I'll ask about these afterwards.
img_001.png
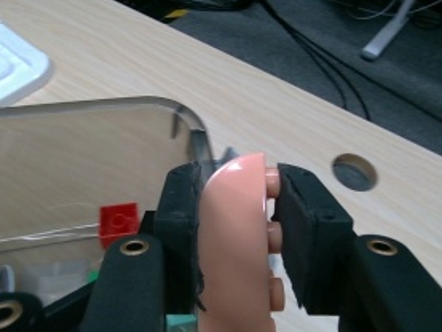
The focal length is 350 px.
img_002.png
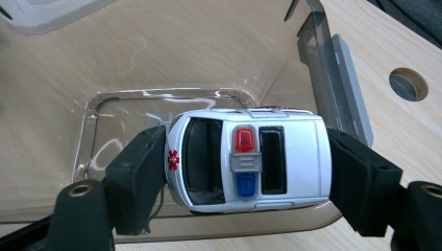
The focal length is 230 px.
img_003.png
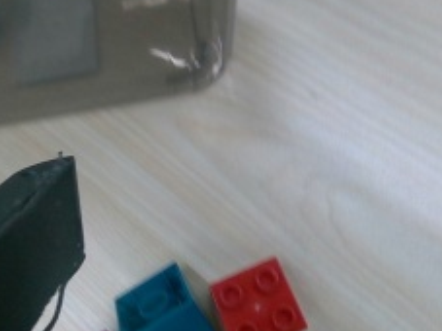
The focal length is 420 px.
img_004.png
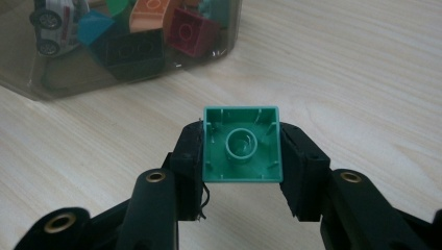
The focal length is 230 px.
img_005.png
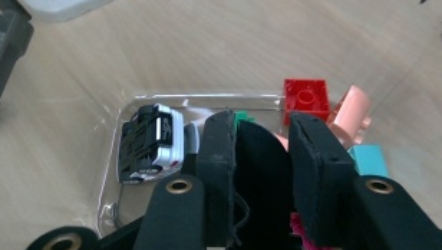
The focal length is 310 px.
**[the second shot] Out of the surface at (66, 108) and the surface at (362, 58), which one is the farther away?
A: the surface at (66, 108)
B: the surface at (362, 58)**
B

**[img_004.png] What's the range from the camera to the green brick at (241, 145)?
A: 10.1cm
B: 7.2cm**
A

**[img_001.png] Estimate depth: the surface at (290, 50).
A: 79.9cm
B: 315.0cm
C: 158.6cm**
C

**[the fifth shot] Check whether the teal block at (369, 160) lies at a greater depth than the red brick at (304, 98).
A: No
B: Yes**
A

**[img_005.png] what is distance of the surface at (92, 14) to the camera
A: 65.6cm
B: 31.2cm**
B

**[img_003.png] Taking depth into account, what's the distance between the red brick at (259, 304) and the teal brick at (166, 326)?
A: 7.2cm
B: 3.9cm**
B

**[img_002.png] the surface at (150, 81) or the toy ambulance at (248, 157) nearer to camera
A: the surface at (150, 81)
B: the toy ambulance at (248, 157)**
B

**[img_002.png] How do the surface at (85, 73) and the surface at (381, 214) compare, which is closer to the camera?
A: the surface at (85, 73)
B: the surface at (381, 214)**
B

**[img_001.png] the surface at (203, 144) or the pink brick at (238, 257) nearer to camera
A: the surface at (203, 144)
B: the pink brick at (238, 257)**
B

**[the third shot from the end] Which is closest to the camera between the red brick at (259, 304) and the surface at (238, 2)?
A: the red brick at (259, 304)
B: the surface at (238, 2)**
A

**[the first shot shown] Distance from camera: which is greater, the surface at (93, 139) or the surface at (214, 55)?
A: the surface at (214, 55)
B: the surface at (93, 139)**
A

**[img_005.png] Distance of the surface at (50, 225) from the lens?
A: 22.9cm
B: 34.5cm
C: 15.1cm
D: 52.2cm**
A

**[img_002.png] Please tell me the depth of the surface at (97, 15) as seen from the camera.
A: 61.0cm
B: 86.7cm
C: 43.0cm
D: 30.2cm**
D

